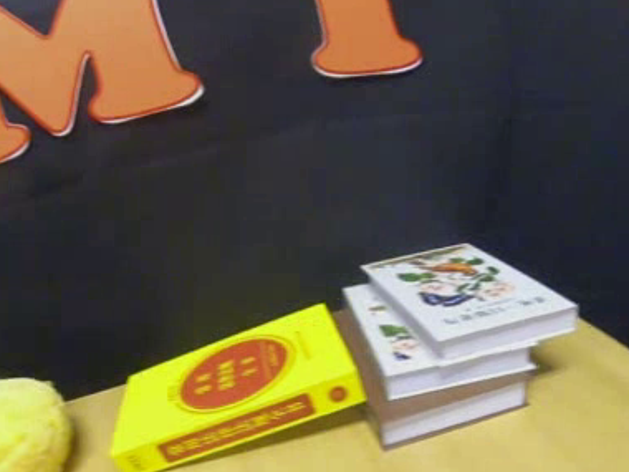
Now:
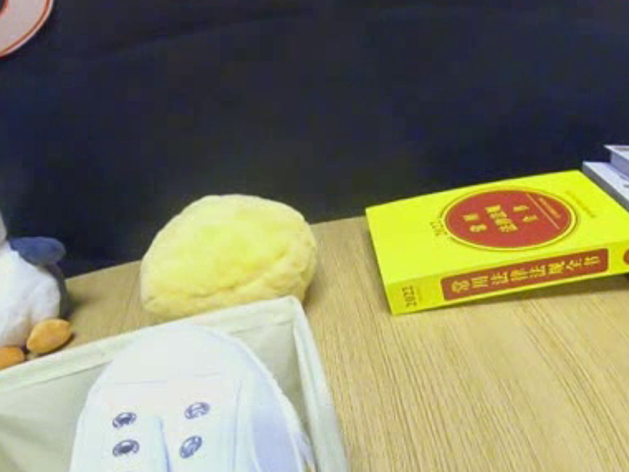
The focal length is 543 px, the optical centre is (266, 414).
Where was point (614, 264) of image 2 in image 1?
[322, 405]
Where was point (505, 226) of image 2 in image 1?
[226, 383]
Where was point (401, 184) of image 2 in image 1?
[182, 335]
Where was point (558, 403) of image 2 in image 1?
out of view
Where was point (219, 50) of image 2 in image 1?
[12, 232]
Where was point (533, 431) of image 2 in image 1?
out of view
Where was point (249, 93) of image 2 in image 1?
[41, 270]
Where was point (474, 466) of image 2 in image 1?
out of view
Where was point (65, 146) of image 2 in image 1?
out of view
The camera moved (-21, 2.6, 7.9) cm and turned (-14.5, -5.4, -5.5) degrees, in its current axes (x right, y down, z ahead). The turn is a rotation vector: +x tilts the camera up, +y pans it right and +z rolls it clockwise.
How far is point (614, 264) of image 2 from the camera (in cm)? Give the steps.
Same point in image 1: (322, 405)
Lens distortion: too large to triangulate
Depth ≈ 40.8 cm
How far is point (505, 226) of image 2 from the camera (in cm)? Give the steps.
Same point in image 1: (226, 383)
Lens distortion: too large to triangulate
Depth ≈ 46.3 cm
